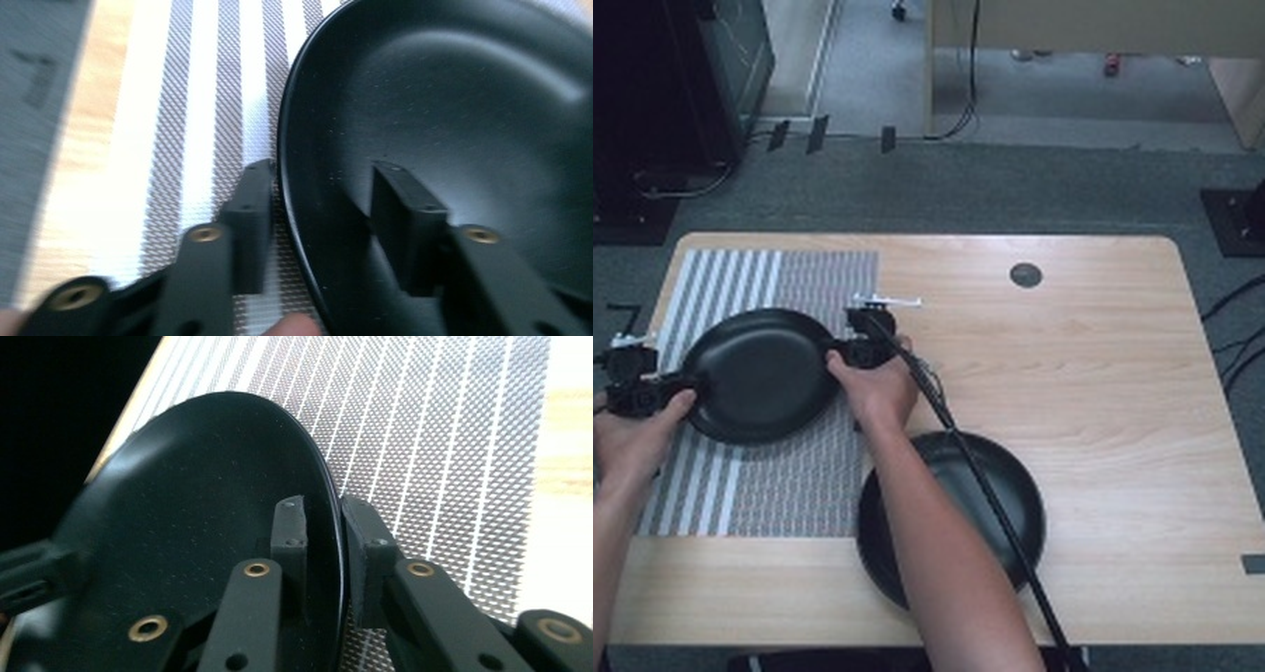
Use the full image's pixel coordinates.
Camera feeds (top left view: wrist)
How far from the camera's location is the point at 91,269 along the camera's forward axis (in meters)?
0.10

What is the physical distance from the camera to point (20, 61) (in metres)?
0.80

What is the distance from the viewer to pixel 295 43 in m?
0.15

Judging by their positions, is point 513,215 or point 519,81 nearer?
point 513,215

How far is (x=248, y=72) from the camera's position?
13.9 cm

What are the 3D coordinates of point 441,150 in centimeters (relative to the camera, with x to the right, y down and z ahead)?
(6.2, -0.8, 12.9)

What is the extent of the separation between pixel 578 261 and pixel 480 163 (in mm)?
52

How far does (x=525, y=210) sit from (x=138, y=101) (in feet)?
0.55

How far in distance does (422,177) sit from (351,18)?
0.07 metres

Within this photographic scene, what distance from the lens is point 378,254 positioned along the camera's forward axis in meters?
0.09

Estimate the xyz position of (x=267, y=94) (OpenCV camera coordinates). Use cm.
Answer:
(-1.3, -3.3, 13.6)

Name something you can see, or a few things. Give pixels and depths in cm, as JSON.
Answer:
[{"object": "plate", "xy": [449, 106], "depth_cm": 14.6}]

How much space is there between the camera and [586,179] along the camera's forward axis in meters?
0.15

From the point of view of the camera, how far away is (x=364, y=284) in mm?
87

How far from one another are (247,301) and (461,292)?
67mm

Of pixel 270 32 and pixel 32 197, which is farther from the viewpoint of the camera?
pixel 32 197

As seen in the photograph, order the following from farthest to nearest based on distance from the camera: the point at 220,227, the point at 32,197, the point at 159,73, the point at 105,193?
the point at 32,197 → the point at 159,73 → the point at 105,193 → the point at 220,227

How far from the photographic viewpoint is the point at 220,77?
0.14 meters
